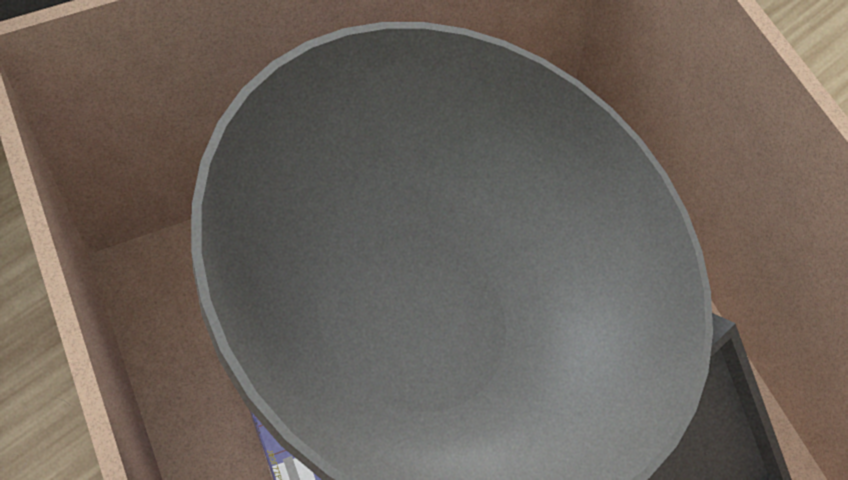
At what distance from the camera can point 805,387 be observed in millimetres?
523

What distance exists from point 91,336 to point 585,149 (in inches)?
7.95

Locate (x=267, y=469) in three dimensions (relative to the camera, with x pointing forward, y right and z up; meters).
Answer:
(0.532, -0.073, -0.108)

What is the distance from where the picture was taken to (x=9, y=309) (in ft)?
1.894

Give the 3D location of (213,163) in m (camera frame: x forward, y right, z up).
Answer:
(0.370, -0.069, 0.025)

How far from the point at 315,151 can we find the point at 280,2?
0.338 feet

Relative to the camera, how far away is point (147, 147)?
1.780 ft

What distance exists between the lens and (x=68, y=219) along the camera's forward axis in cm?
53.2

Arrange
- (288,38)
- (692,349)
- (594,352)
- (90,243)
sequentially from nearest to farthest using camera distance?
(692,349) → (594,352) → (288,38) → (90,243)

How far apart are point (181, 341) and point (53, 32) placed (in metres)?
0.174

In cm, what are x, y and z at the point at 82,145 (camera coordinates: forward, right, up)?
(52.2, -15.8, 4.4)

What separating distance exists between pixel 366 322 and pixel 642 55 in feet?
0.743

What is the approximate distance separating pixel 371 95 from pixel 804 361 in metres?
0.237

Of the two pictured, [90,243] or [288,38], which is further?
[90,243]

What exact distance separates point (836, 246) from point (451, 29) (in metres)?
0.181

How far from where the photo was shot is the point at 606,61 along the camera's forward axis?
1.980ft

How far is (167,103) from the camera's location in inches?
20.60

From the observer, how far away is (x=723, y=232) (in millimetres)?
546

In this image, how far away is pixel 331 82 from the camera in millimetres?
421

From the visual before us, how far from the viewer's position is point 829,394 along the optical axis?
0.505m

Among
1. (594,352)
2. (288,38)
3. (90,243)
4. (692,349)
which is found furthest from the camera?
(90,243)

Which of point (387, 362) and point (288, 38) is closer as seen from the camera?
point (387, 362)
